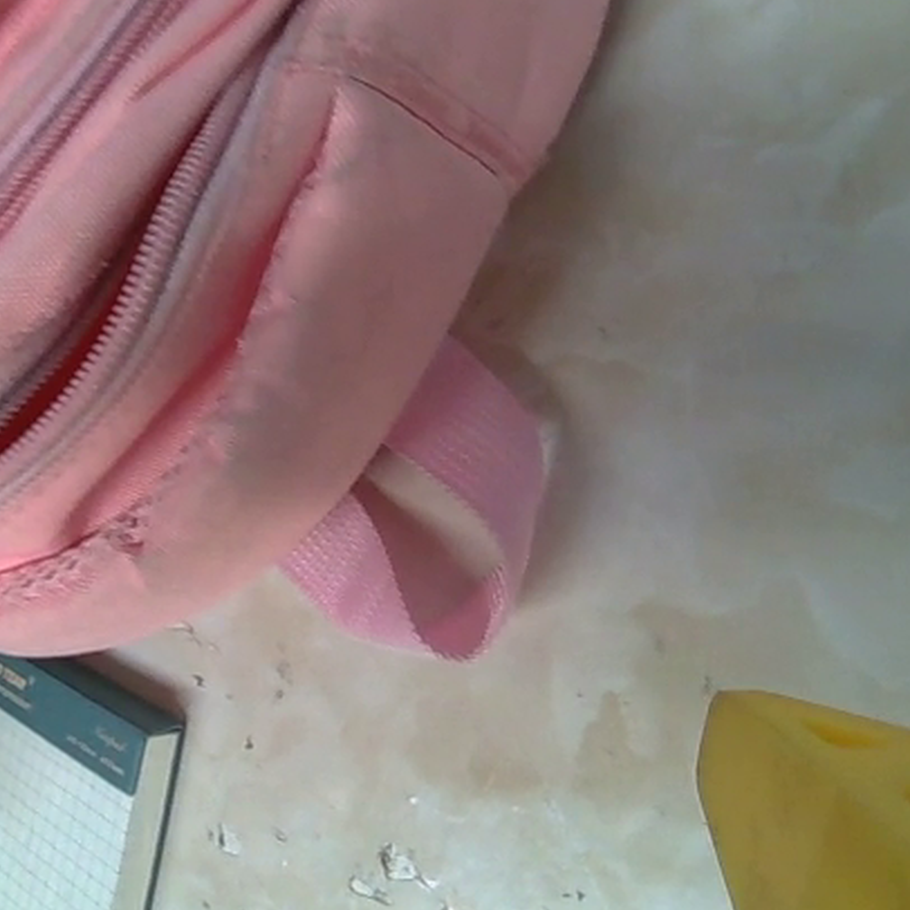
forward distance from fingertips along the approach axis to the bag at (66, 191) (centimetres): 6.9
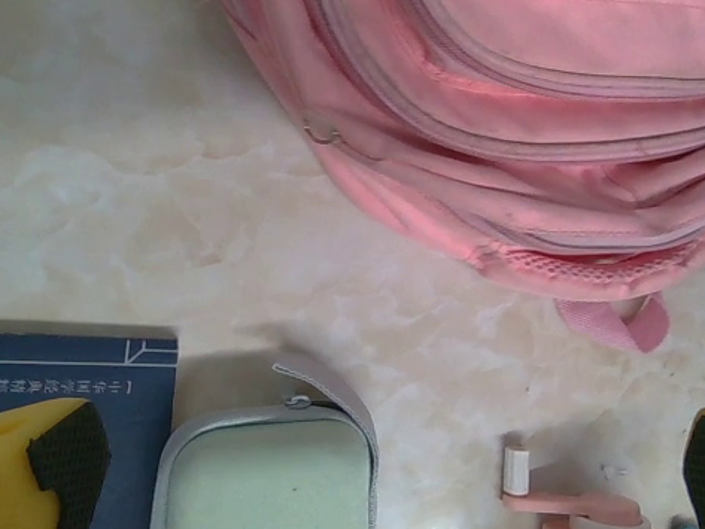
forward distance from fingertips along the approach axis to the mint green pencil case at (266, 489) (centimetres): 6.9
